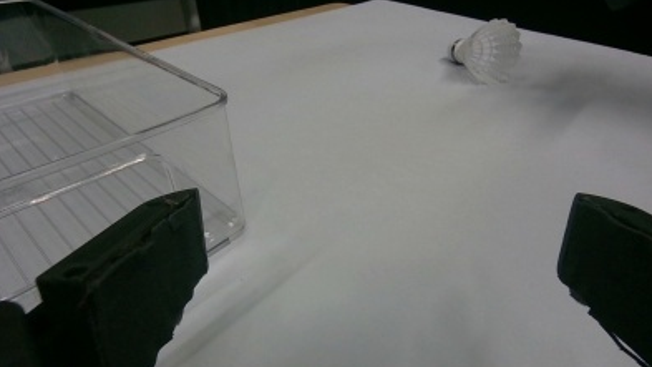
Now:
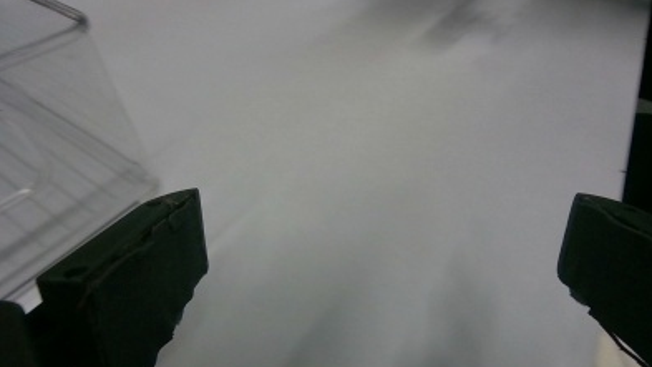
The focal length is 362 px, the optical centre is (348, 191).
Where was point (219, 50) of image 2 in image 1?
[296, 118]
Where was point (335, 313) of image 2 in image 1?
[394, 353]
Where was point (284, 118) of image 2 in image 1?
[350, 178]
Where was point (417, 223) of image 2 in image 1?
[469, 280]
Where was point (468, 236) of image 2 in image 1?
[518, 297]
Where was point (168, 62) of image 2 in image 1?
[253, 125]
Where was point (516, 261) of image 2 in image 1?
[566, 325]
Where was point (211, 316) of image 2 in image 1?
[284, 343]
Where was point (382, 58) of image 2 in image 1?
[436, 132]
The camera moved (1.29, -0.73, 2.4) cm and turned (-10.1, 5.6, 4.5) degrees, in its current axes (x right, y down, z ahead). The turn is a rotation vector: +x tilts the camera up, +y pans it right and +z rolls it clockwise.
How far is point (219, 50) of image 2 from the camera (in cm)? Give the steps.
Same point in image 1: (296, 118)
Lens distortion: small
Without the rotation = (296, 118) rotated by (10.1, -5.6, -4.5) degrees = (247, 52)
Disparity in x = 247 - 219 = 28 px
Pixels from centre = 247 - 348 = -101 px
Depth = (focal length * move right - pixels from centre * move ahead) / disparity = (362 * 1.29 - (-101) * 2.4) / 28 = (466.98 - (-242.4)) / 28 = 709.38 / 28 = 25.3 cm
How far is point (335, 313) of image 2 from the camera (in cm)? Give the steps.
Same point in image 1: (394, 353)
Lens distortion: small
Without the rotation = (394, 353) rotated by (10.1, -5.6, -4.5) degrees = (366, 278)
Disparity in y = 278 - 313 = -35 px
Pixels from centre = 278 - 191 = 87 px
Depth = (focal length * move down - pixels from centre * move ahead) / disparity = (362 * (-0.73) - 87 * 2.4) / (-35) = (-264.26 - 208.8) / (-35) = -473.06 / (-35) = 13.5 cm
